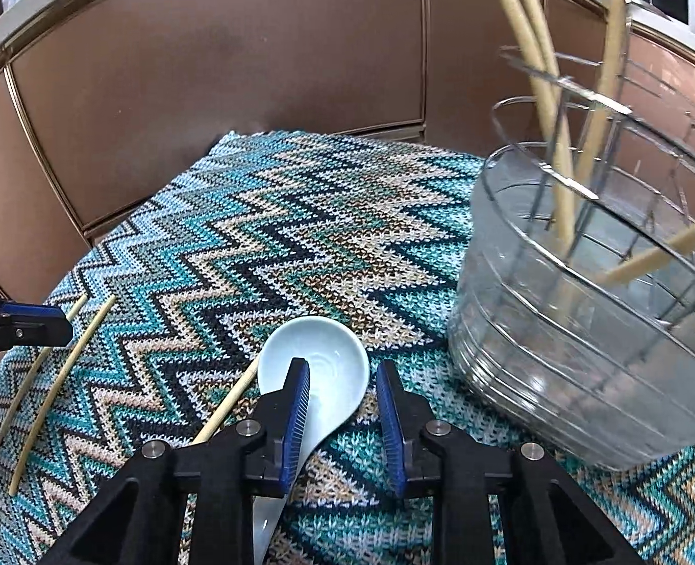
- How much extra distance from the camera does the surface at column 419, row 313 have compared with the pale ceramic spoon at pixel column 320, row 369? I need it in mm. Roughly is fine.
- About 31 millimetres further away.
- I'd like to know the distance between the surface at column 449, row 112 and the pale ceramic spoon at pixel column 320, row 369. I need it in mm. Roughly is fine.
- Best guess: 501 millimetres.
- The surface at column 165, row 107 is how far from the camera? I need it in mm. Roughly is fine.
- It's 301 millimetres away.
